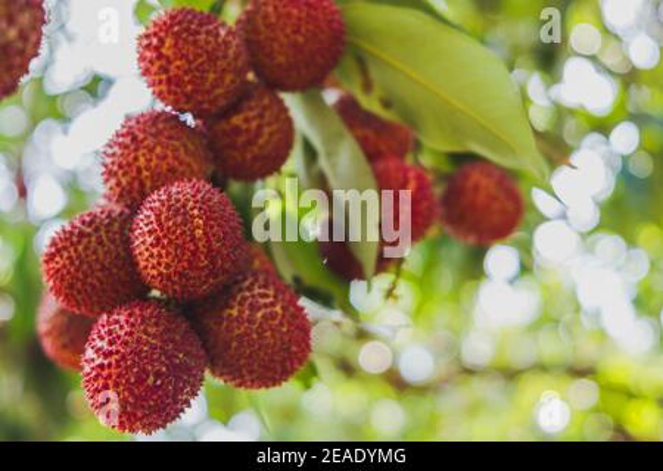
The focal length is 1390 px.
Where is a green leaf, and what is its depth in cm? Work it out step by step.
Pixel: (338, 161)
Edge pixels: (308, 91), (373, 273)
Apparent size = sqrt((373 - 308)^2 + (273 - 91)^2) = 193 px
Actual size: about 5.9 cm
Distance = focal length * actual size / apparent size = 1390 * 5.9 / 193 = 42.5 cm
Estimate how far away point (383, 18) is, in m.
0.438
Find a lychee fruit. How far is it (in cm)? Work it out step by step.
Pixel: (142, 367)
Edge pixels: (121, 430), (162, 306)
Apparent size = sqrt((162 - 121)^2 + (430 - 306)^2) = 131 px
Actual size: about 3.3 cm
Distance = focal length * actual size / apparent size = 1390 * 3.3 / 131 = 35.0 cm
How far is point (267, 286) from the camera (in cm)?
38.2
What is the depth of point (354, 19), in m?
0.446
